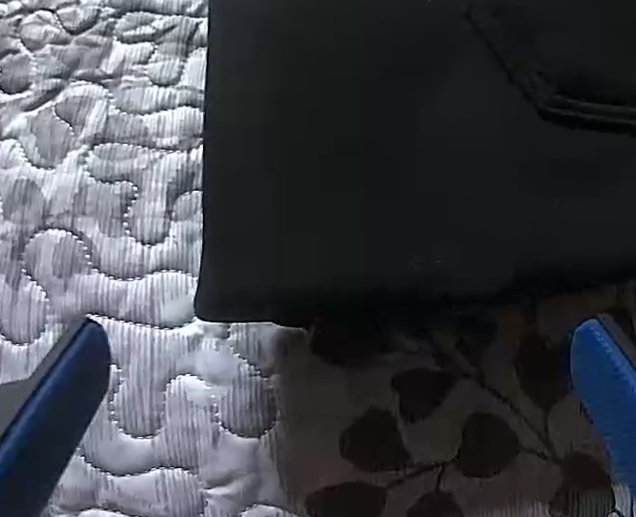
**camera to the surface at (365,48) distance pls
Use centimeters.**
The surface at (365,48) appears at a camera distance of 16.8 cm.

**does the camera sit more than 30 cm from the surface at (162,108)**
no

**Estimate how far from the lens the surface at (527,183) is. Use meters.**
From where the picture was taken, the surface at (527,183) is about 0.157 m away.

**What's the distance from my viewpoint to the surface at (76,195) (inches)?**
In this image, the depth of the surface at (76,195) is roughly 7.7 in.

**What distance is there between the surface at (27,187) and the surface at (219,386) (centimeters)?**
distance from the surface at (27,187) to the surface at (219,386) is roughly 10.2 cm

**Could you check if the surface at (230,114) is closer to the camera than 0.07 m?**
no

